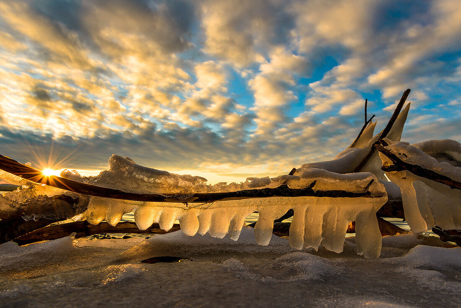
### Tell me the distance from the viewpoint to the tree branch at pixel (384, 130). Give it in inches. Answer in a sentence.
In camera coordinates, the tree branch at pixel (384, 130) has a depth of 37.9 inches.

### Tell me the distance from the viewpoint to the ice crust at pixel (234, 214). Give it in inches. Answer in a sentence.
In camera coordinates, the ice crust at pixel (234, 214) has a depth of 28.0 inches.

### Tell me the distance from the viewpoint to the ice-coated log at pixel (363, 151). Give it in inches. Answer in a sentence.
In camera coordinates, the ice-coated log at pixel (363, 151) has a depth of 37.0 inches.

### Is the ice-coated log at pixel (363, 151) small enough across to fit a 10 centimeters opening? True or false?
False.

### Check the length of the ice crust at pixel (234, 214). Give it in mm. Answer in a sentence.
End to end, the ice crust at pixel (234, 214) spans about 805 millimeters.

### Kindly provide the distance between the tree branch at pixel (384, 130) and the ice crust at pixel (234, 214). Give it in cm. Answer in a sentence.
distance from the tree branch at pixel (384, 130) to the ice crust at pixel (234, 214) is roughly 64.5 centimeters

